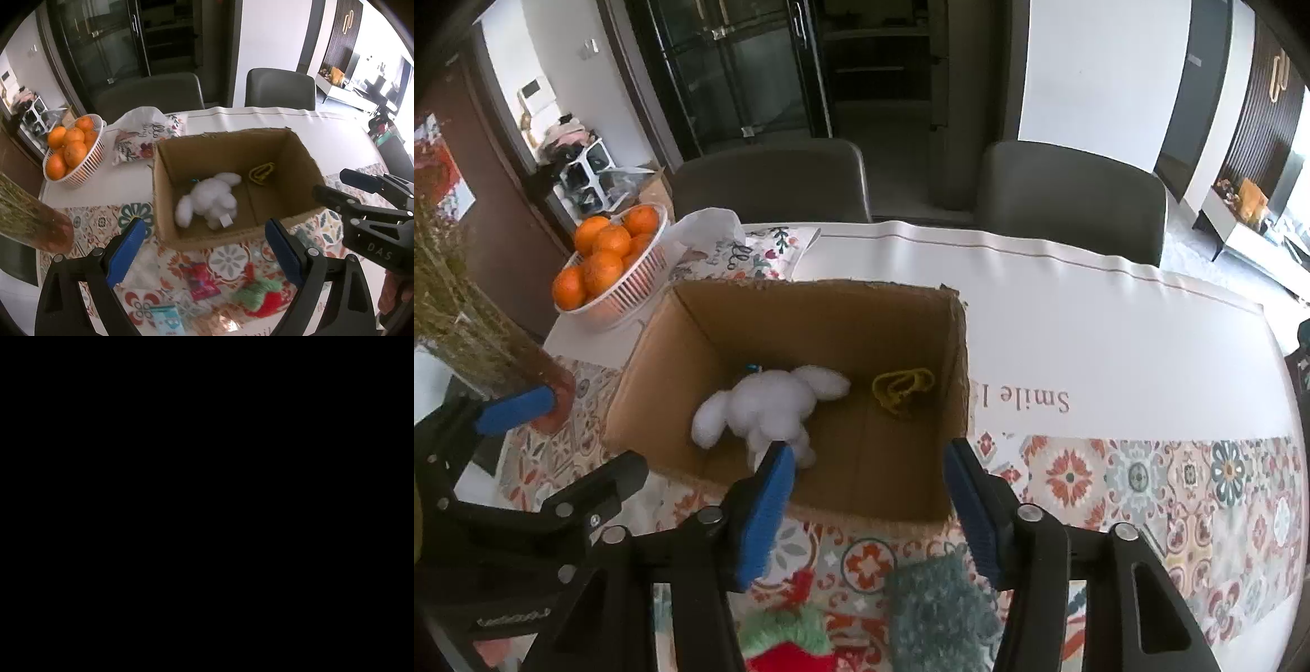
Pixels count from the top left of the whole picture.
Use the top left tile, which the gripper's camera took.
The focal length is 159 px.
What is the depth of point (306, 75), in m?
0.50
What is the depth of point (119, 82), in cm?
111.9
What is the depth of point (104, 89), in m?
1.12
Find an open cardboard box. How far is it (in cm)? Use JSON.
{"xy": [305, 160], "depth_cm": 22.3}
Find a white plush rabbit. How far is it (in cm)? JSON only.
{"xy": [210, 199], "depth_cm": 27.0}
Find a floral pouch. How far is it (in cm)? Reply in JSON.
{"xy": [142, 139], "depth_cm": 35.7}
